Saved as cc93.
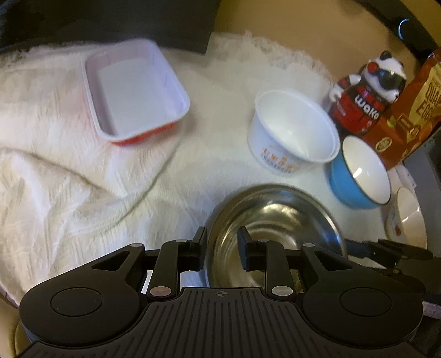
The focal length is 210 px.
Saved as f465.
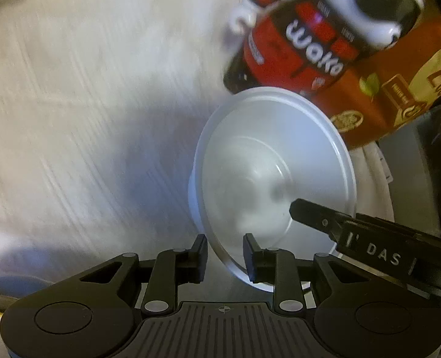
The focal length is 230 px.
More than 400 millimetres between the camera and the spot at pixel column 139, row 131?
No.

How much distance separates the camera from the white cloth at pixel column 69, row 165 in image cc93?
Approx. 216 millimetres.

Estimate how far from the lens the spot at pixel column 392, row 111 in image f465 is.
Approx. 191 millimetres.

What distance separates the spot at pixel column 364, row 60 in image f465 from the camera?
Approx. 167 millimetres.

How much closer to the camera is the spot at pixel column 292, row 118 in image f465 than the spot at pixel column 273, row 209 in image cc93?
30 millimetres.

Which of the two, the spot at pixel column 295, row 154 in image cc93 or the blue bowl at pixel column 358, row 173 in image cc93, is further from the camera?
The blue bowl at pixel column 358, row 173 in image cc93.

